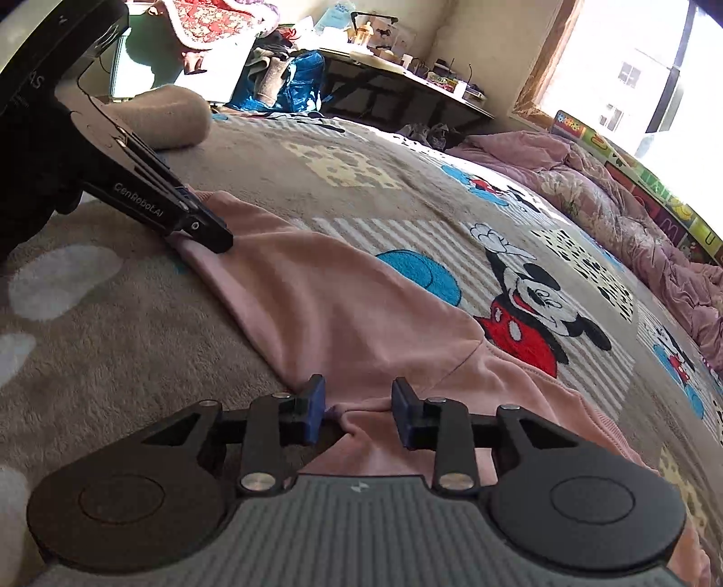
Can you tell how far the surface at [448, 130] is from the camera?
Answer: 1.52 metres or so.
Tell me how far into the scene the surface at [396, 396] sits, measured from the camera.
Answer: 0.12 metres, roughly.
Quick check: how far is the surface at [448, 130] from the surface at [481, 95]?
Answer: The distance is about 0.29 metres.
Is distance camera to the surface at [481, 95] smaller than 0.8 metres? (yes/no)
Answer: no
